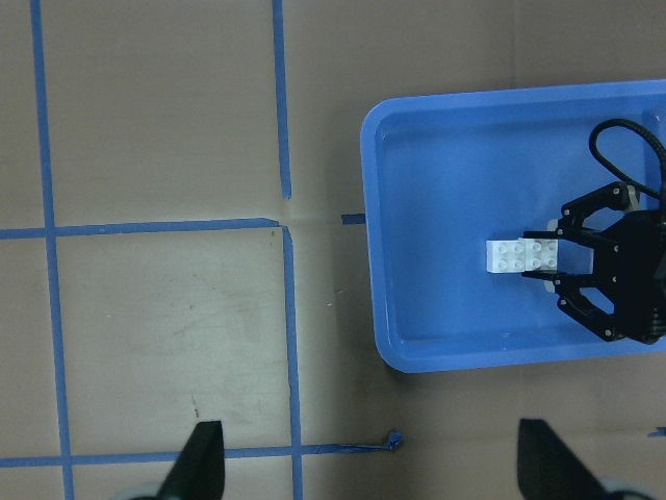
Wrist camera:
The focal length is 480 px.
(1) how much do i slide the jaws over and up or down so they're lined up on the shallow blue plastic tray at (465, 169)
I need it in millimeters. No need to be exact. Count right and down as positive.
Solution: 118, -104
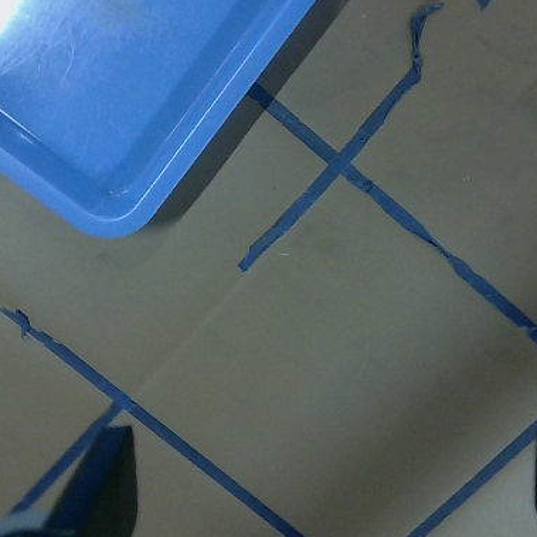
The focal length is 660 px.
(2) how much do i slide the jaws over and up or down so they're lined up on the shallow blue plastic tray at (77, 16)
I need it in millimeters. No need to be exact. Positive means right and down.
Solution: -149, -148
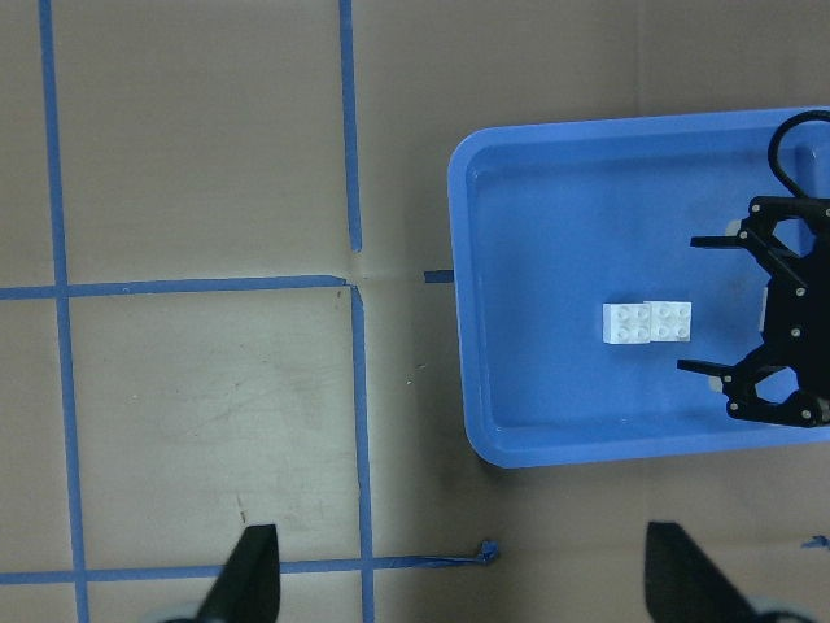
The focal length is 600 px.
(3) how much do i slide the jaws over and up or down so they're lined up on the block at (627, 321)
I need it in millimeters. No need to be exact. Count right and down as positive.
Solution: 153, -15
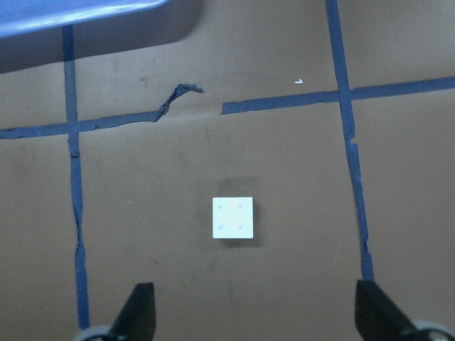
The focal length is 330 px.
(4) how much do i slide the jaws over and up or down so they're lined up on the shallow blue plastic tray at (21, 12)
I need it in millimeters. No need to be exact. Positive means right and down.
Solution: -207, -189
